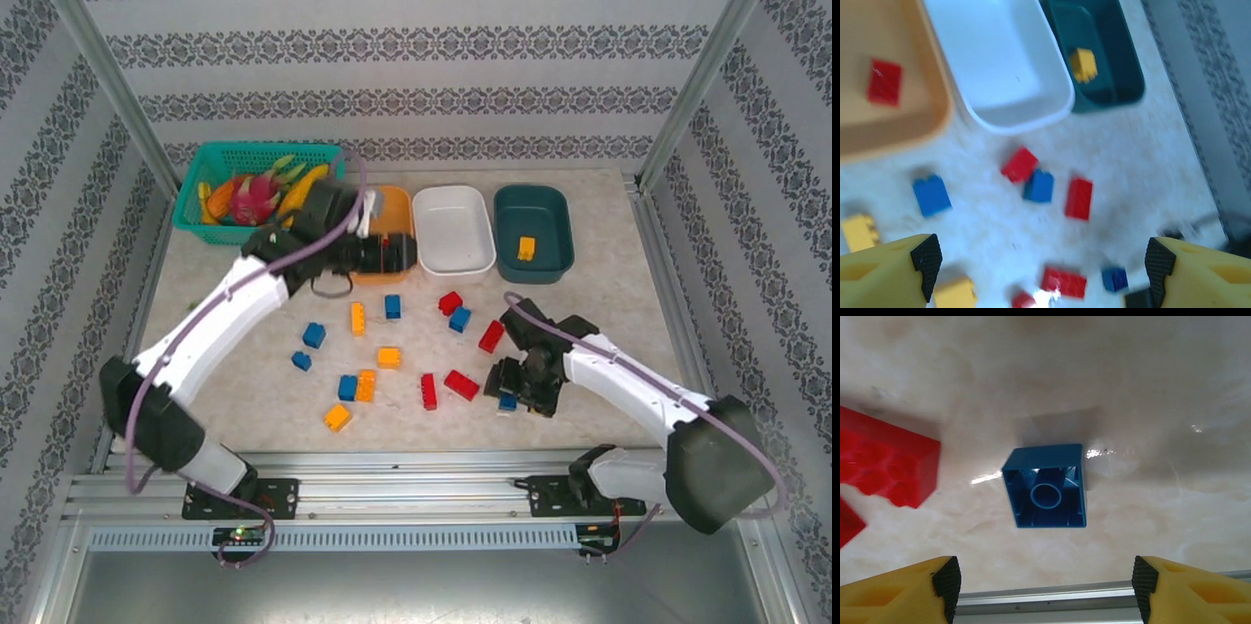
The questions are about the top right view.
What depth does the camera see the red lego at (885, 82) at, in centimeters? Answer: 28.9 centimeters
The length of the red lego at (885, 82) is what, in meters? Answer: 0.051 meters
